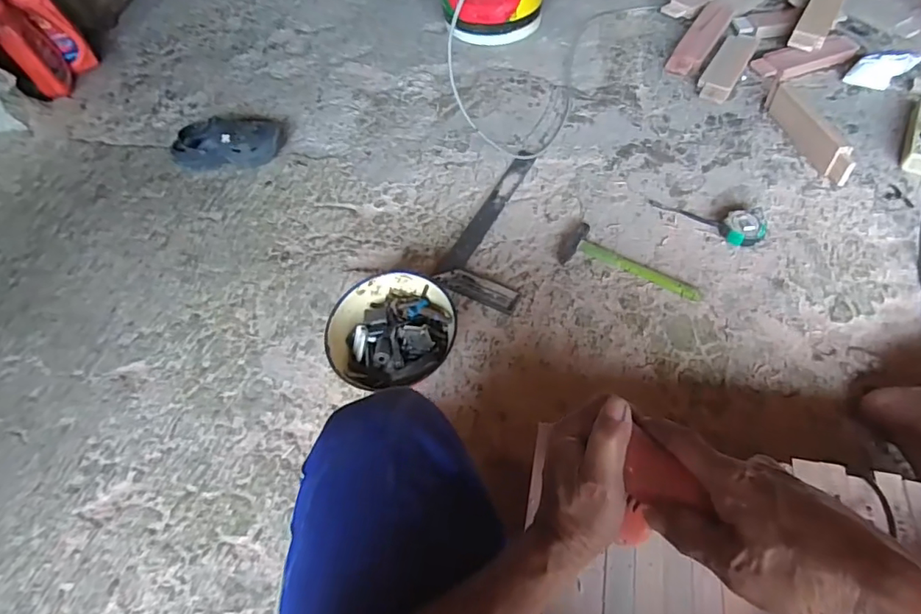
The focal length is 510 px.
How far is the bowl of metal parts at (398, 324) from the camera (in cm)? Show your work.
Endpoints: (324, 331), (456, 331)
Physical size: about 19.7 cm
Size in the image = 456 - 324 = 132 px
Depth = focal length * physical size / size in the image = 510 * 19.7 / 132 = 76.1 cm
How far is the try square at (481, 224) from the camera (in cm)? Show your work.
Endpoints: (534, 154), (476, 303)
Physical size: about 29.5 cm
Size in the image = sqrt((534 - 476)^2 + (303 - 154)^2) = 160 px
Depth = focal length * physical size / size in the image = 510 * 29.5 / 160 = 94.0 cm
